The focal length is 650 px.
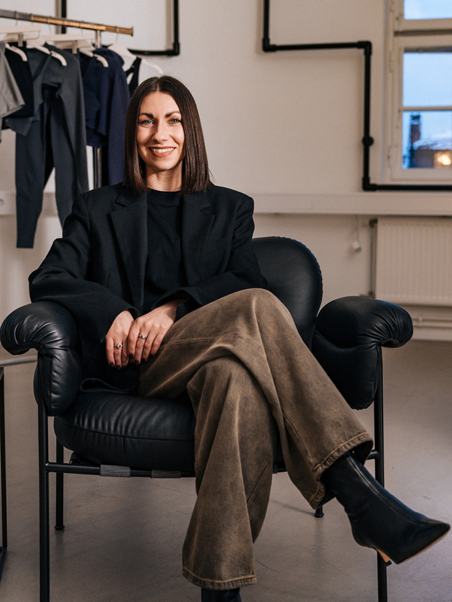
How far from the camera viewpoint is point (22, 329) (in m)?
1.41

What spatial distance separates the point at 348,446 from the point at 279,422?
146 millimetres

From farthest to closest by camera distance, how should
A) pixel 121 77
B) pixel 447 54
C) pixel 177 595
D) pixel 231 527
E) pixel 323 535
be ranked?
pixel 447 54 → pixel 121 77 → pixel 323 535 → pixel 177 595 → pixel 231 527

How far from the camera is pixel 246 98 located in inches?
173

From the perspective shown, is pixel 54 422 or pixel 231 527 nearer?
pixel 231 527

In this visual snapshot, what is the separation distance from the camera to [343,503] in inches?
49.2

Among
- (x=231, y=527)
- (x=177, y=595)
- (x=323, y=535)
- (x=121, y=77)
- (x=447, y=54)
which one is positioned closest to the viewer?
(x=231, y=527)

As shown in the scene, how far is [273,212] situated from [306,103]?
0.74 meters

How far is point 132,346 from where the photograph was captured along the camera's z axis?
1.51 meters

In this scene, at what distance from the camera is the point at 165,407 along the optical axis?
142 cm

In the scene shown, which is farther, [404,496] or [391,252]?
[391,252]

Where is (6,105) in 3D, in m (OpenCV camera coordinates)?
(-1.07, -0.95, 3.18)

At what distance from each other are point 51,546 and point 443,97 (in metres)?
3.68

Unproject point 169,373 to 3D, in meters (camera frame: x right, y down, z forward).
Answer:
(-0.13, 0.16, 1.49)

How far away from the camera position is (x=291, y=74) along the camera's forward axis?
4.32 m

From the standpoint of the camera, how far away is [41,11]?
4.22 metres

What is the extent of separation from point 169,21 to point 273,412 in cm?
375

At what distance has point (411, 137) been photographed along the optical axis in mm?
4312

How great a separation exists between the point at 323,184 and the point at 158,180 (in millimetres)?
2661

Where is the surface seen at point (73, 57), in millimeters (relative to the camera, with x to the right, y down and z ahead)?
(-771, -1227, 3297)

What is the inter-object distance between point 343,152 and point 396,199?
482 millimetres

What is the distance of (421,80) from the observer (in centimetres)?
424

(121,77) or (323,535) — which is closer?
(323,535)
